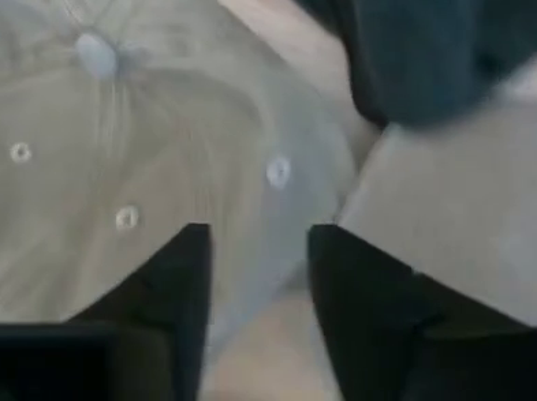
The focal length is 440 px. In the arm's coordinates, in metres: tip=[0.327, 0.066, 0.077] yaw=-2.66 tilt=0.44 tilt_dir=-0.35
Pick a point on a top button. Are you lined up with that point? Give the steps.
Top button: at (97, 53)
Going straight down, the gripper lands at: (280, 213)
Gap right in the image ≈ -0.063 m
Gap up in the image ≈ 0.052 m
Image right, in the arm's axes = (cos(yaw), sin(yaw)) = (cos(-2.66), sin(-2.66)) = (-0.886, -0.463)
Image up, in the arm's axes = (-sin(yaw), cos(yaw)) = (0.463, -0.886)
Move = gap right · image right + gap up · image up = -0.063 · (-0.886, -0.463) + 0.052 · (0.463, -0.886) = (0.080, -0.017) m
Goal = tip + move = (0.327, 0.066) + (0.080, -0.017) = (0.407, 0.049) m
Length of the move = √(0.080² + (-0.017)²) = 0.082 m
Lined up (within 0.02 m)? 0.082 ≥ 0.02, so no
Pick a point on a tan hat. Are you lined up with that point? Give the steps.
Tan hat: at (100, 120)
Going straight down, the gripper lands at: (280, 213)
Gap right in the image ≈ -0.079 m
Gap up in the image ≈ 0.031 m
Image right, in the arm's axes = (cos(yaw), sin(yaw)) = (cos(-2.66), sin(-2.66)) = (-0.886, -0.463)
Image up, in the arm's axes = (-sin(yaw), cos(yaw)) = (0.463, -0.886)
Move = gap right · image right + gap up · image up = -0.079 · (-0.886, -0.463) + 0.031 · (0.463, -0.886) = (0.084, 0.009) m
Goal = tip + move = (0.327, 0.066) + (0.084, 0.009) = (0.411, 0.075) m
Length of the move = √(0.084² + 0.009²) = 0.084 m
Lined up (within 0.02 m)? 0.084 ≥ 0.02, so no
